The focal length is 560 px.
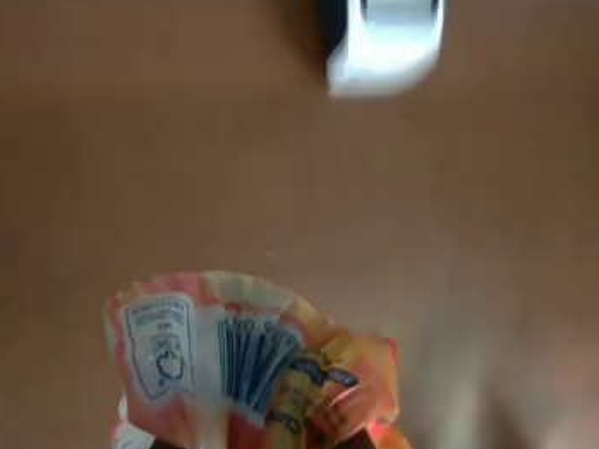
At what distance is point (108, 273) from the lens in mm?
395

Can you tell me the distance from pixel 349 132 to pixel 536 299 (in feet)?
0.837

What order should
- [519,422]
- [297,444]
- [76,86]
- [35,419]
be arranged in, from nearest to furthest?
[297,444], [35,419], [76,86], [519,422]

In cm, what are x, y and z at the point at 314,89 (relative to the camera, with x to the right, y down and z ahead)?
(1.3, -11.5, 48.2)

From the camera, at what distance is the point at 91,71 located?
40.5cm

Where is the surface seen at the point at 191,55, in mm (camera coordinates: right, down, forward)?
(-86, -133, 438)

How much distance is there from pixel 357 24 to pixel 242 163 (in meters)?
0.137

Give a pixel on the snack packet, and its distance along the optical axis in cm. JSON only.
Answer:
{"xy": [253, 388], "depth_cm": 8.5}

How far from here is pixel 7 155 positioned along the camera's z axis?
0.375m

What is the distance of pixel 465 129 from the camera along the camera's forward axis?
0.548m

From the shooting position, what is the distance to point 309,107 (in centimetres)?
47.8

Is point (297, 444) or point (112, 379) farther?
point (112, 379)

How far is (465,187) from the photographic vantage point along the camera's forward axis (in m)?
0.539

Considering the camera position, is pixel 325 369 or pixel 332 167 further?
pixel 332 167

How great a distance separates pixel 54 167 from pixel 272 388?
352 mm

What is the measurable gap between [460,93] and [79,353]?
0.414 meters

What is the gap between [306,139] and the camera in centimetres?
47.4

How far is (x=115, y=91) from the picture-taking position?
411mm
